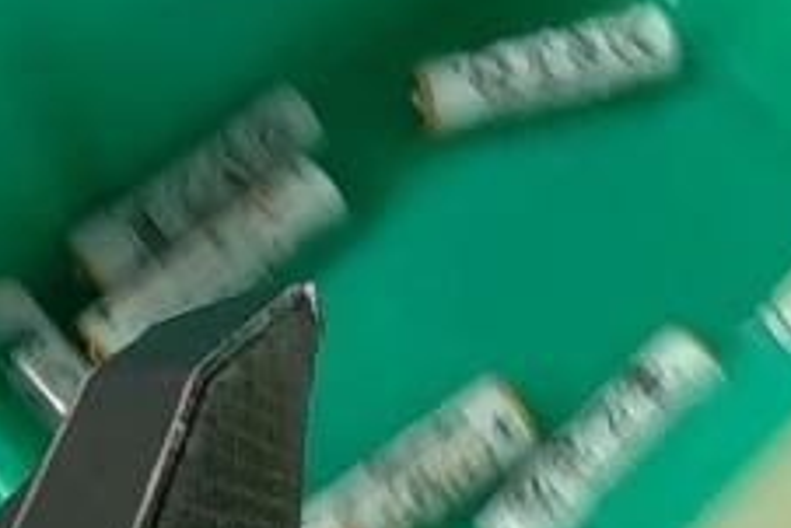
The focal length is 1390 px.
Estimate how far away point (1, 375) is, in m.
0.21
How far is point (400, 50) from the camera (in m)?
0.26
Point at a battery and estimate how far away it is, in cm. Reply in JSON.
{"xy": [453, 452], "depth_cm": 21.7}
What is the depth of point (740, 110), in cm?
26.1
